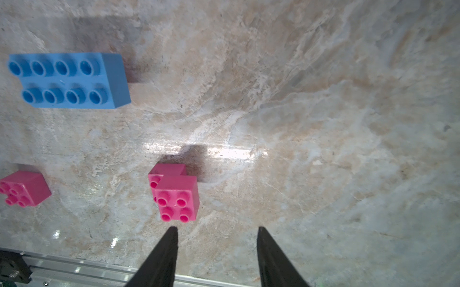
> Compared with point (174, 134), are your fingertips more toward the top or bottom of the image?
The fingertips are closer to the bottom edge than point (174, 134).
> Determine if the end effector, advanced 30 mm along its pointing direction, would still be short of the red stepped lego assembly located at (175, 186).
yes
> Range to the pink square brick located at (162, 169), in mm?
The pink square brick located at (162, 169) sits 156 mm from the camera.
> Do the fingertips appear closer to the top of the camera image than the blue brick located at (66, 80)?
No.
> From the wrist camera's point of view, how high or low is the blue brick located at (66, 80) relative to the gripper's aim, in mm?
In the gripper frame, the vertical correction needed to align with the blue brick located at (66, 80) is 76 mm up.
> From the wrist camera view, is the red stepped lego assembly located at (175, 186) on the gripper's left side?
yes
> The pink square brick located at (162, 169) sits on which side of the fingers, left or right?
With the gripper as reference, the pink square brick located at (162, 169) sits to the left.
